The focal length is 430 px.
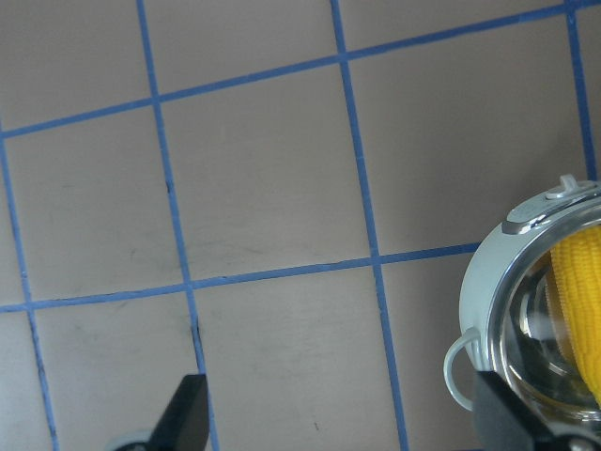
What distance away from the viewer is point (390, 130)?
49.8 cm

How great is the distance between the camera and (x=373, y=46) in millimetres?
496

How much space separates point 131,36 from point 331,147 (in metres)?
0.293

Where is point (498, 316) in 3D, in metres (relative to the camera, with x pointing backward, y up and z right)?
(-0.364, -0.077, 0.162)

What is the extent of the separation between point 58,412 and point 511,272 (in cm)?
61.0

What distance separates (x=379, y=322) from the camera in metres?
0.512

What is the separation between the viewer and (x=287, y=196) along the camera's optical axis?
52.4 centimetres

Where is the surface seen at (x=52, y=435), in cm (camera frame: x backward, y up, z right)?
(-60.7, -29.6, -35.5)

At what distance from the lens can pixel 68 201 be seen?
1.903 ft

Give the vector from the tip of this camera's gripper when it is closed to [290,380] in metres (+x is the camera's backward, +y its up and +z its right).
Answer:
(-0.375, -0.133, -0.029)

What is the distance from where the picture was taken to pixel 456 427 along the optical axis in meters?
0.502

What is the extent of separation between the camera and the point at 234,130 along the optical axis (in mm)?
532

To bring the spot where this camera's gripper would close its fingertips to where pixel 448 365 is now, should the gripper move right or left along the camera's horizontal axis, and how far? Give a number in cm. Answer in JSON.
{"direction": "right", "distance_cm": 11.5}

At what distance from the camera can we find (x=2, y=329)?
611mm

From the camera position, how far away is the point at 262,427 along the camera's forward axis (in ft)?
1.793

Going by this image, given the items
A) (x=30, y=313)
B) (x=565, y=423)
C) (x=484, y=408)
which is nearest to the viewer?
(x=484, y=408)

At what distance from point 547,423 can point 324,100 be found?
0.399 m

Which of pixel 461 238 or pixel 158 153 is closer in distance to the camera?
pixel 461 238

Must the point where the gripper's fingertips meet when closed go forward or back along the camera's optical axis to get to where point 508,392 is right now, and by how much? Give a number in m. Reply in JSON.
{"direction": "back", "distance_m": 0.033}

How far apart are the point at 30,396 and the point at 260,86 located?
535 millimetres

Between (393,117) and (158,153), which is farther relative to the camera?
(158,153)

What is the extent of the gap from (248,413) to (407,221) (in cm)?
31.2

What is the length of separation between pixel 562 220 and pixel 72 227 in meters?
0.568

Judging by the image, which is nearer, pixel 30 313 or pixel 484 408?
pixel 484 408

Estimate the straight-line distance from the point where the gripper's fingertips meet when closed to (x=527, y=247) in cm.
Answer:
26.7

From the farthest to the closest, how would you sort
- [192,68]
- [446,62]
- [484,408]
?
[192,68] > [446,62] > [484,408]

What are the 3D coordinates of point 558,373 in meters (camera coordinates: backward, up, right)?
(-0.431, -0.148, 0.253)
